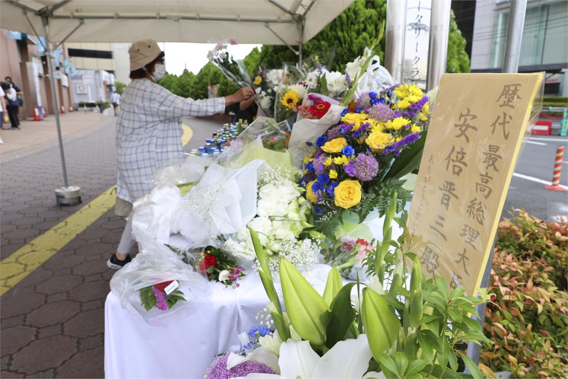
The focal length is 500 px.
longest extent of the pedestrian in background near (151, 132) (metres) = 1.5
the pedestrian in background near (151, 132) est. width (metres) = 0.4
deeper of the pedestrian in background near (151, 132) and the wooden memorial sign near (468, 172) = pedestrian in background
